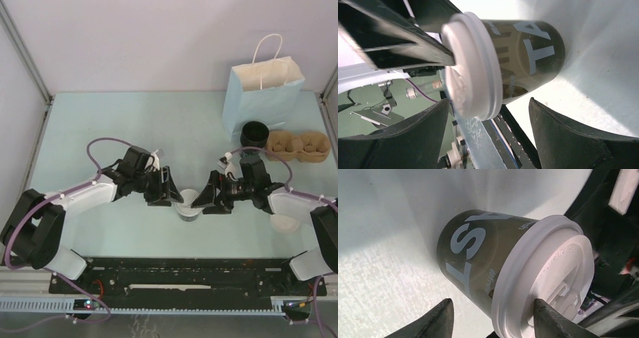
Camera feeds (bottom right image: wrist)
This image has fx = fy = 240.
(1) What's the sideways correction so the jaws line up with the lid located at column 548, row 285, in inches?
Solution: right by 1.3
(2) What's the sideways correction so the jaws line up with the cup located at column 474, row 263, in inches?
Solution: left by 0.4
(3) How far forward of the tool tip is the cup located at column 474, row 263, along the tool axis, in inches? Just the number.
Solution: 0.9
